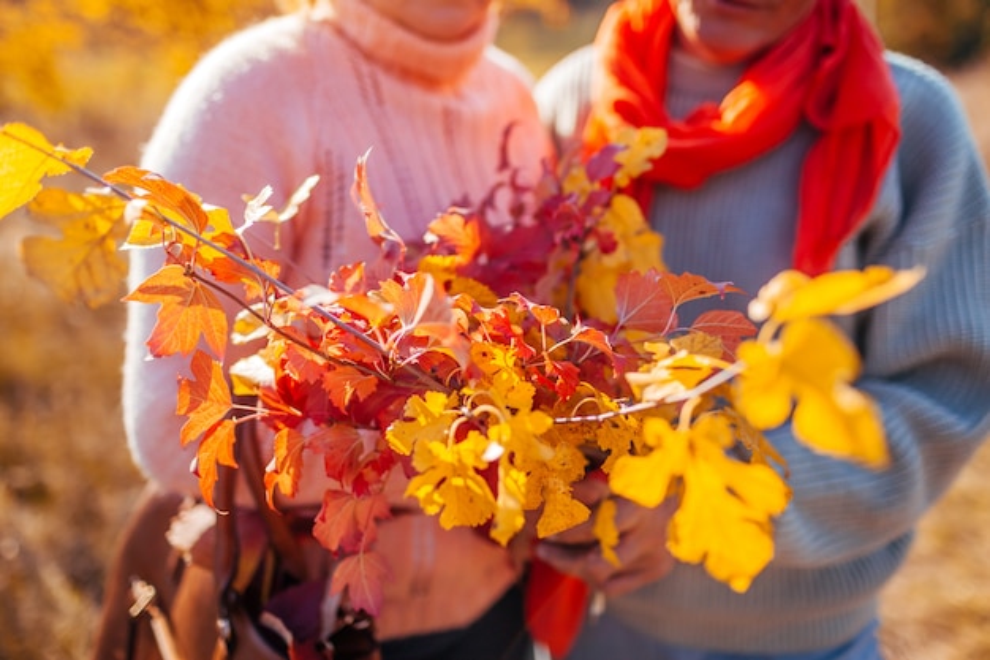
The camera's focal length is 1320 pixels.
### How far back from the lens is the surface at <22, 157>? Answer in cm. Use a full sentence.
Measured from the camera, the surface at <22, 157> is 70.1cm away.

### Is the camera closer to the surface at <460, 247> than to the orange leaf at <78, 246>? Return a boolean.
False

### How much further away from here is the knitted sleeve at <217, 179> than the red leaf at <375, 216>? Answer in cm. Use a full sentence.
The depth of the knitted sleeve at <217, 179> exceeds that of the red leaf at <375, 216> by 24.6cm.

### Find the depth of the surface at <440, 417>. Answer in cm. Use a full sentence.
The surface at <440, 417> has a depth from the camera of 70.9cm.

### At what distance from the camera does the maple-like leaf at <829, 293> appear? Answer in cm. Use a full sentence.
In camera coordinates, the maple-like leaf at <829, 293> has a depth of 56.9cm.

